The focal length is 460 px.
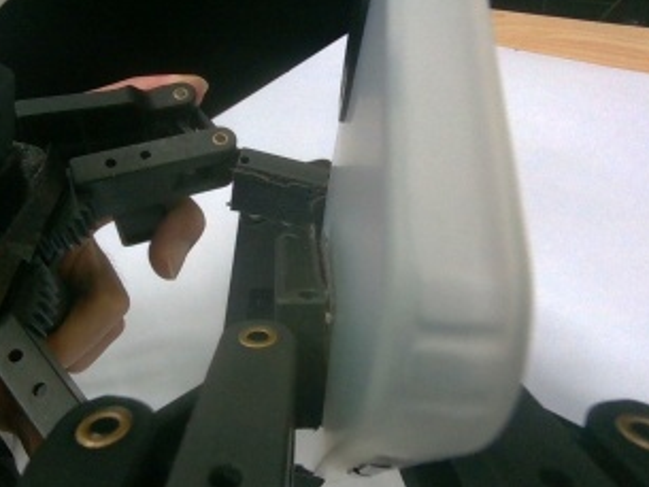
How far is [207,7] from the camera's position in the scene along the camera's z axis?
3.363ft

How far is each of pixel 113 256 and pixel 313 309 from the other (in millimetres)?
336

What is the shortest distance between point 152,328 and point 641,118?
0.360 m

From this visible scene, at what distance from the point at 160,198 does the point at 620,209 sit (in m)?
0.263

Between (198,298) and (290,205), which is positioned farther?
(198,298)

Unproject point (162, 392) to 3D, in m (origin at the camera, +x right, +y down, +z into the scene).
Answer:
(-0.097, 0.089, 0.269)

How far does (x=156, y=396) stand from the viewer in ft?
0.882

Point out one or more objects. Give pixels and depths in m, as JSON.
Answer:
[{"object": "case", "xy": [424, 198], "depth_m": 0.053}]

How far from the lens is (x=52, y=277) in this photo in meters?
0.118

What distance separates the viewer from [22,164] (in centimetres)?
11.8

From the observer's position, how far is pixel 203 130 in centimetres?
13.7

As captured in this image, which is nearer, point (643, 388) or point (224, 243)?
point (643, 388)

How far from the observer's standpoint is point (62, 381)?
0.324ft

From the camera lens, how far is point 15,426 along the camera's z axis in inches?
4.44

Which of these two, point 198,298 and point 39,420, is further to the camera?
point 198,298

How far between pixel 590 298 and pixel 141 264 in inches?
11.80

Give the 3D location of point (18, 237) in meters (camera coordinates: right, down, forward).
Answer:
(-0.078, -0.002, 0.110)

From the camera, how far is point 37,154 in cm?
12.0
